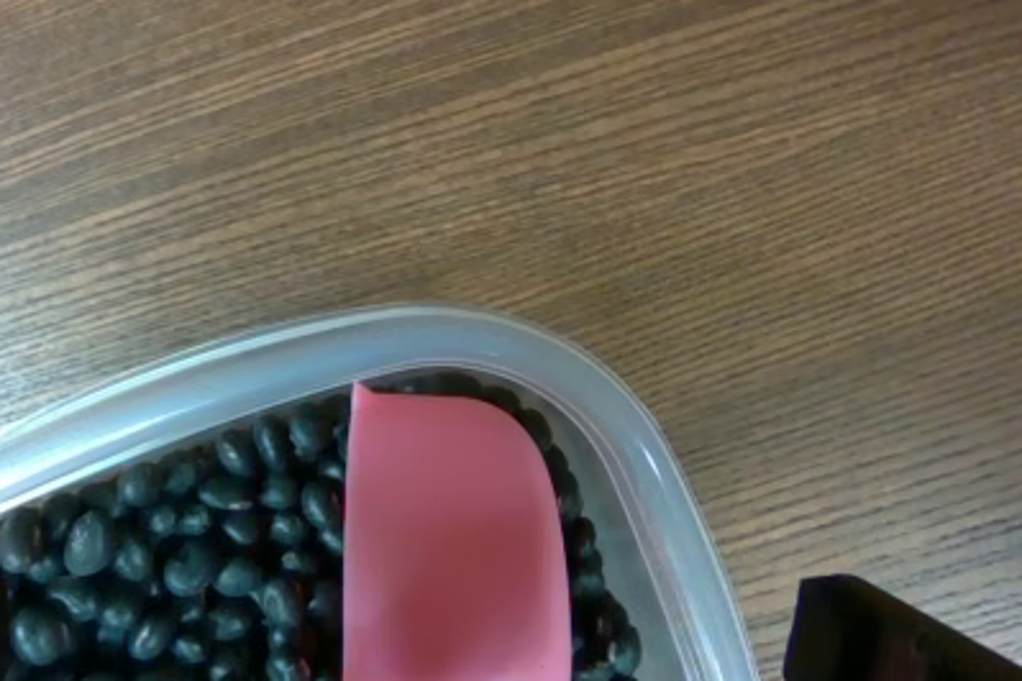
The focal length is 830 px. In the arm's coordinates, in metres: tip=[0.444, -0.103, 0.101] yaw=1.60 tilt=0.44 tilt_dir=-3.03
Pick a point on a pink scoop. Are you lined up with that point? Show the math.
Pink scoop: at (462, 454)
Going straight down, the gripper lands at: (419, 538)
Offset right in the image ≈ 0.006 m
Offset up in the image ≈ 0.012 m
Image right, in the arm's axes = (cos(yaw), sin(yaw)) = (cos(1.60), sin(1.60)) = (-0.029, 1.000)
Image up, in the arm's axes = (-sin(yaw), cos(yaw)) = (-1.000, -0.029)
Move = offset right × image right + offset up × image up = 0.006 × (-0.029, 1.000) + 0.012 × (-1.000, -0.029) = (-0.012, 0.006) m
Goal = tip + move = (0.444, -0.103) + (-0.012, 0.006) = (0.432, -0.097) m
Distance to move = √((-0.012)² + 0.006²) = 0.013 m
Lined up (within 0.02 m)? 0.013 < 0.02, so yes
